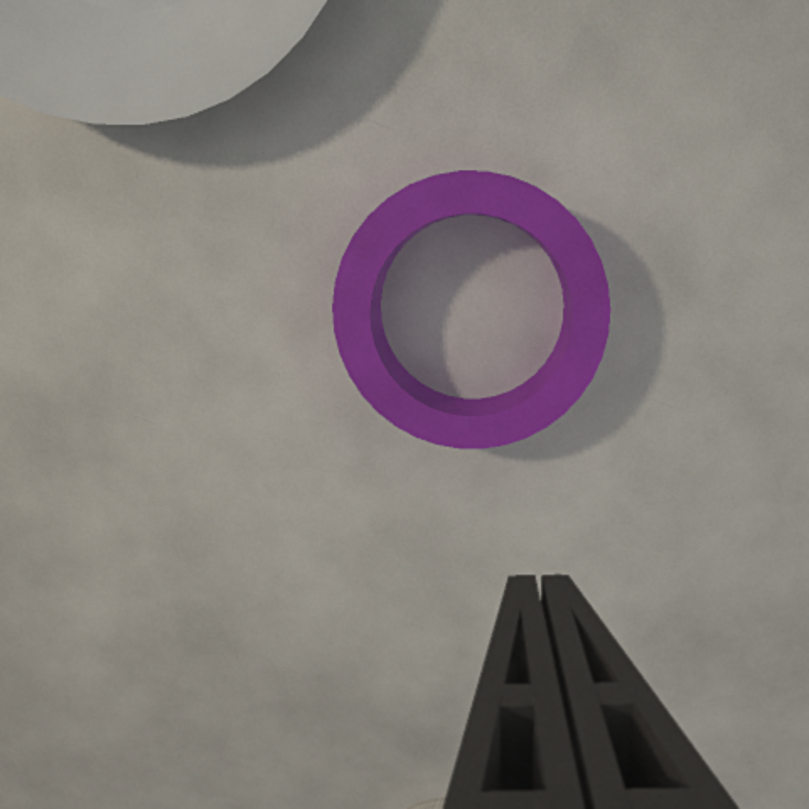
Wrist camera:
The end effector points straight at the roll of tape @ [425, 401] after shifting 3.0 cm to the left and 0.1 cm up.
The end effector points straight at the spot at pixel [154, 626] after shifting 17.2 cm to the left and 12.4 cm down.
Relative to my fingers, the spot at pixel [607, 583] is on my right.
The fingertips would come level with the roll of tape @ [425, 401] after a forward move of 13.1 cm.
